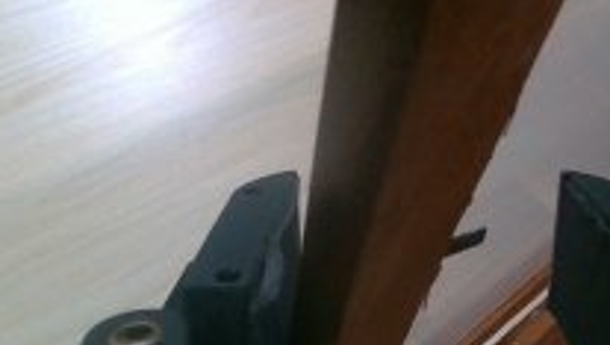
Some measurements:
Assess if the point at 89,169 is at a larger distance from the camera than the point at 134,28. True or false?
false
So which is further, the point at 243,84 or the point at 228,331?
point at 243,84
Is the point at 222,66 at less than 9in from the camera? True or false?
false
